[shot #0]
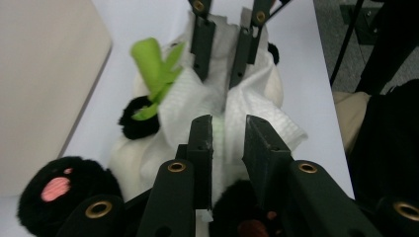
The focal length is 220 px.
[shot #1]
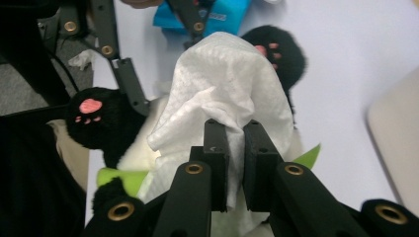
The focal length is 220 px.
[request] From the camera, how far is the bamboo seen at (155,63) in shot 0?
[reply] I'd say 12.9 centimeters.
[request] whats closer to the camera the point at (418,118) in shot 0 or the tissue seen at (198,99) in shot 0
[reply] I'd say the tissue seen at (198,99) in shot 0.
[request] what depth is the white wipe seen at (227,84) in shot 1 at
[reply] Estimated at 9.2 centimeters.
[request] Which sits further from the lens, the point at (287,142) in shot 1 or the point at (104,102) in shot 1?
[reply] It's the point at (104,102) in shot 1.
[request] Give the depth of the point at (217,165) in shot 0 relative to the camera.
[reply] Roughly 10.6 centimeters from the viewpoint.
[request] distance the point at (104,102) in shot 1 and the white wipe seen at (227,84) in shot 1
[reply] Around 10.9 centimeters, point to point.
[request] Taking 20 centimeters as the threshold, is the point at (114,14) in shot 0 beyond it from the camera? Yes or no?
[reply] Yes.
